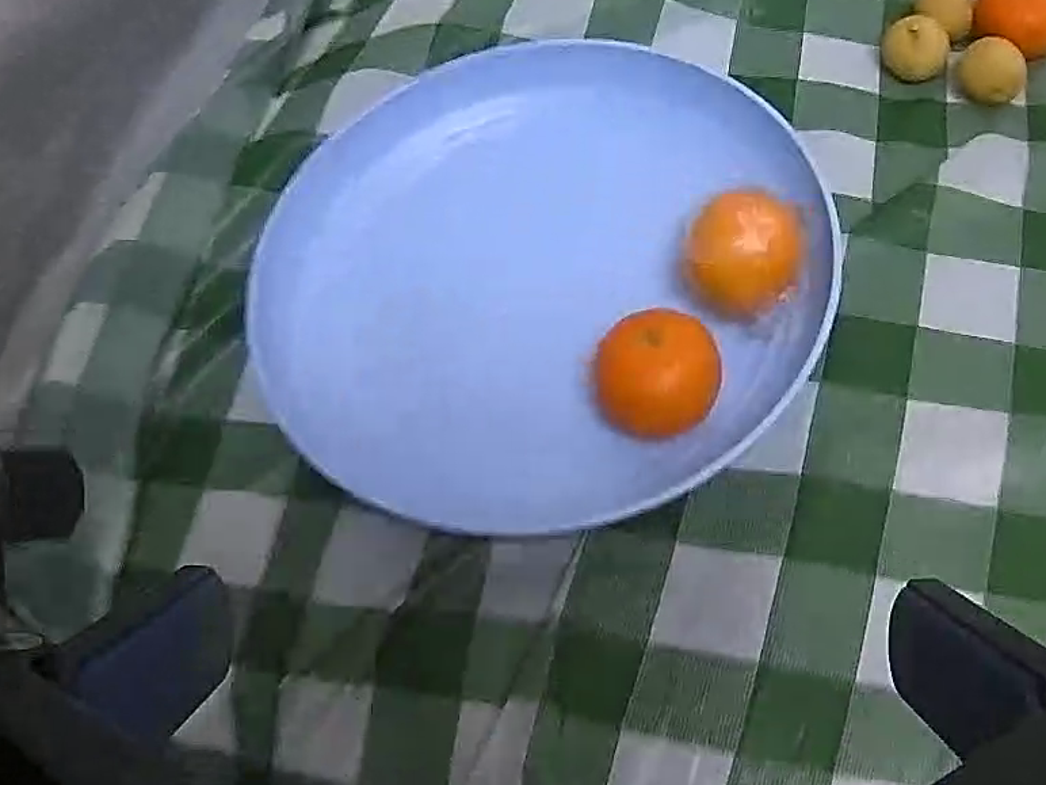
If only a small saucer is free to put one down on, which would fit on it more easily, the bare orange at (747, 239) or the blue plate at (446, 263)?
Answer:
the bare orange
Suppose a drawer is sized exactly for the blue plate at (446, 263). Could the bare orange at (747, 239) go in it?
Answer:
yes
